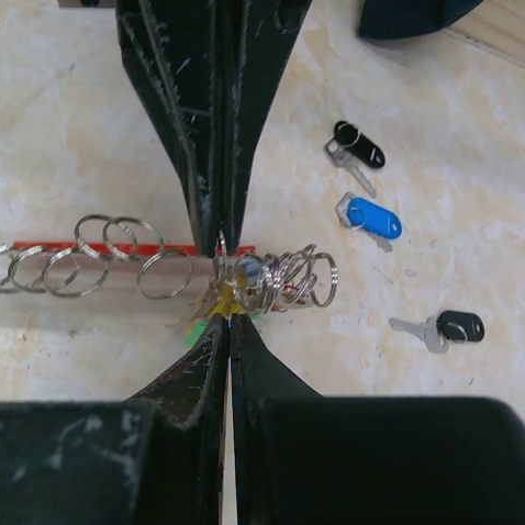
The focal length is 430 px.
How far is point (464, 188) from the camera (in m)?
0.362
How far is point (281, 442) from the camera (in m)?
0.033
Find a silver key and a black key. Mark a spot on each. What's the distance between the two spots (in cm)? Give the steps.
Silver key: pixel (339, 156), depth ~ 31.0 cm
Black key: pixel (459, 326), depth ~ 30.3 cm
Offset in the image plane ~ 14.8 cm
Depth offset = 31.0 - 30.3 = 0.7 cm
Total distance = sqrt(offset in the image plane**2 + depth offset**2) = sqrt(14.8**2 + 0.7**2) = 14.8 cm
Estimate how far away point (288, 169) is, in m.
0.291
